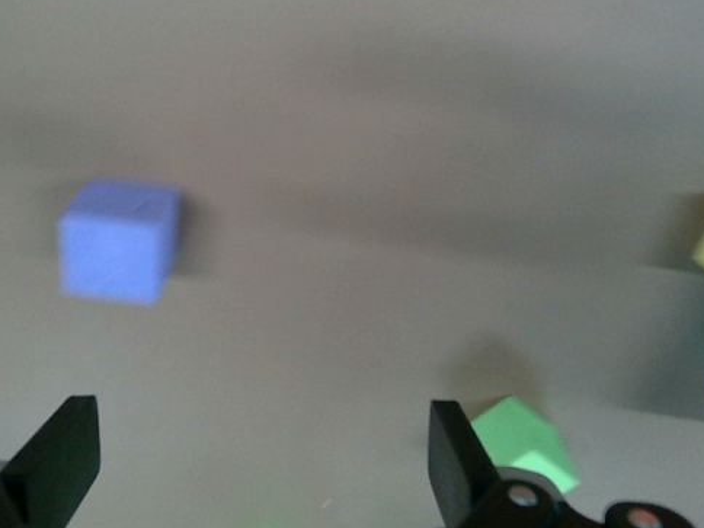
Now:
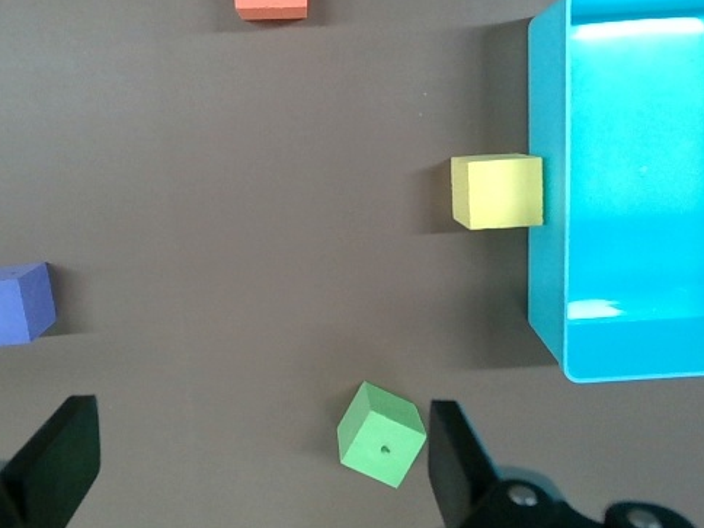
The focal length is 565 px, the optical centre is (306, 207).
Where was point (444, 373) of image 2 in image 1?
[597, 405]
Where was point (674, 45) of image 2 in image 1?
out of view
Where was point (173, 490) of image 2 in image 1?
[260, 450]
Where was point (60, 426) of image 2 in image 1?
on the gripper
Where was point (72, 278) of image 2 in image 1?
[207, 216]
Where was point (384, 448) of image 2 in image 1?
hidden
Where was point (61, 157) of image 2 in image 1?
[234, 60]
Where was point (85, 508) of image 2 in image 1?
[157, 447]
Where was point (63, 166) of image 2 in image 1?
[232, 72]
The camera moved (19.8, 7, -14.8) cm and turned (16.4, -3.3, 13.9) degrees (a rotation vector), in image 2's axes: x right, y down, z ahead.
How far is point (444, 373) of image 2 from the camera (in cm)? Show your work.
Match in image 1: (597, 405)
Lens distortion: small
Without the rotation = (597, 405) rotated by (-16.4, 3.3, -13.9) degrees = (753, 522)
Disparity in x = 753 - 444 = 309 px
Pixels from centre = 753 - 306 = 447 px
Depth = (focal length × move right - pixels from centre × move ahead) / disparity = (565 × 19.8 - 447 × (-14.8)) / 309 = (11187 - (-6615.6)) / 309 = 17802.6 / 309 = 57.6 cm
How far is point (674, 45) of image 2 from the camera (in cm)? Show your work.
Match in image 1: out of view, so can't triangulate
Depth ≈ 52.0 cm
